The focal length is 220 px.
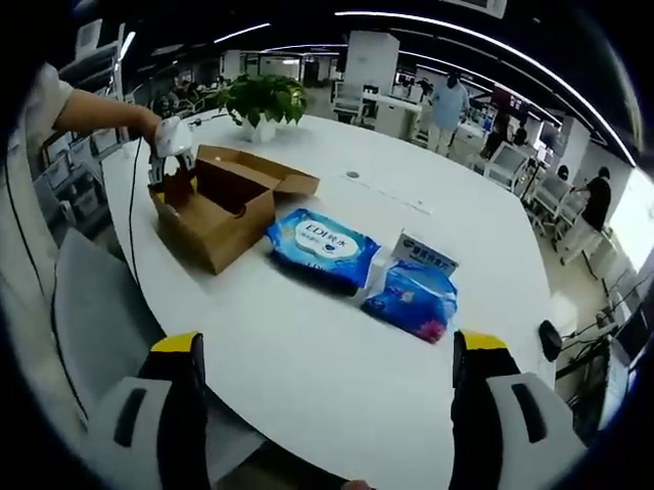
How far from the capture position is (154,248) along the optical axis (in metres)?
0.348

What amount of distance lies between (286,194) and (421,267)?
13.95 inches

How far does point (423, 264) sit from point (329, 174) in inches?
15.29

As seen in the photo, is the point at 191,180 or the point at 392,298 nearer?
the point at 392,298

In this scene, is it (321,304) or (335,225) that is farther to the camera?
(335,225)

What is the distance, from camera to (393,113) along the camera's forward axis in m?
2.649

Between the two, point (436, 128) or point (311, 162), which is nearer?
point (311, 162)

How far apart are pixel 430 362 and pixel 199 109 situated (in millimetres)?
6220

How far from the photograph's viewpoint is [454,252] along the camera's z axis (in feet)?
1.387

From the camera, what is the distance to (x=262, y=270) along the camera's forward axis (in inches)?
13.71

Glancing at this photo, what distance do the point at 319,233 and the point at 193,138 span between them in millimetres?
980

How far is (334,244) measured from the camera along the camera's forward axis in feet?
1.140

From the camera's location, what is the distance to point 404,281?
28.8 centimetres

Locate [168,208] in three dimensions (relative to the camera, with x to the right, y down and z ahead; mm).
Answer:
(-289, -59, 308)

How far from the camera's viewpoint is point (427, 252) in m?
0.339

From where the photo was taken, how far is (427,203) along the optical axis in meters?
0.553

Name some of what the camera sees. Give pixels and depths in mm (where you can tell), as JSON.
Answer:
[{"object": "small white card", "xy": [424, 252], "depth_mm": 342}, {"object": "round white worktop", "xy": [307, 357], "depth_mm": 254}, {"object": "shoe box", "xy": [220, 219]}, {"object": "potted green plant", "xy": [264, 102], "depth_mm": 638}]

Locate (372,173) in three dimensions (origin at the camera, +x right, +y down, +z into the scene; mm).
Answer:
(139, -215, 643)
